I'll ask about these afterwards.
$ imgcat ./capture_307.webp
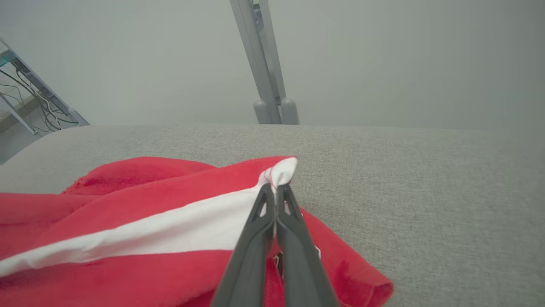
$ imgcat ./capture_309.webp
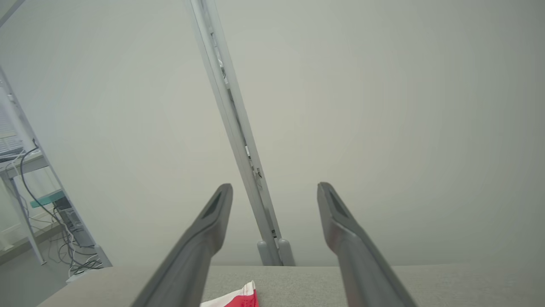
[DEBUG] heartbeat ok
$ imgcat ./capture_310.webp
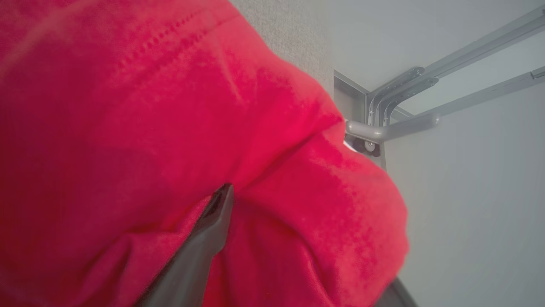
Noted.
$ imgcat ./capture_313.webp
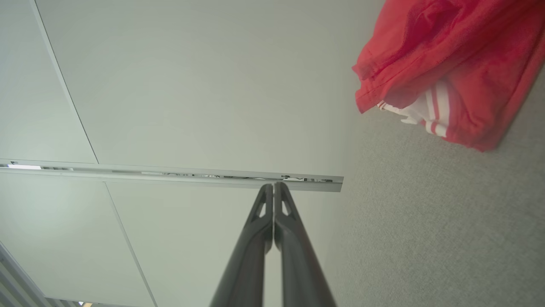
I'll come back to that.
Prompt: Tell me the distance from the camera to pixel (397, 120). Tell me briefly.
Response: Approximately 26.7 centimetres.

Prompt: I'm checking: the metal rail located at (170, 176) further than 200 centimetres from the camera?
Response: no

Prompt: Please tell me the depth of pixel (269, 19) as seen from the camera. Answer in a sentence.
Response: I'd say 58.5 centimetres.

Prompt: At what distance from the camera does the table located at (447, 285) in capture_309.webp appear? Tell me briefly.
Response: Approximately 30.0 centimetres.

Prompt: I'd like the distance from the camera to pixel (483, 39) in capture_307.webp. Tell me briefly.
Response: Approximately 30.6 centimetres.

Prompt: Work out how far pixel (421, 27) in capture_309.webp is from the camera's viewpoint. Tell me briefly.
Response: 39.8 centimetres or so.

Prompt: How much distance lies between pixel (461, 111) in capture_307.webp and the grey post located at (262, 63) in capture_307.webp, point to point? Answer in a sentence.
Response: They're about 41.5 centimetres apart.

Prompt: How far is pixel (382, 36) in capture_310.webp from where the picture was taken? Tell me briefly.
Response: Estimated at 50.8 centimetres.

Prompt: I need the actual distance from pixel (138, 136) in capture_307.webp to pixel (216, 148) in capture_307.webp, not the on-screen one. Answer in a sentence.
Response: It's about 15.8 centimetres.

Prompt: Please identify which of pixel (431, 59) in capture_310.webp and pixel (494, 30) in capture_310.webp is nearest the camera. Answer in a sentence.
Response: Pixel (494, 30) in capture_310.webp is closer.

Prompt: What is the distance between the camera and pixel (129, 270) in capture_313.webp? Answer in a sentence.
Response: That's 108.3 centimetres.

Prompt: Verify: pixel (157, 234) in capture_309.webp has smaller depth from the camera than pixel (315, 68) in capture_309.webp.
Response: no

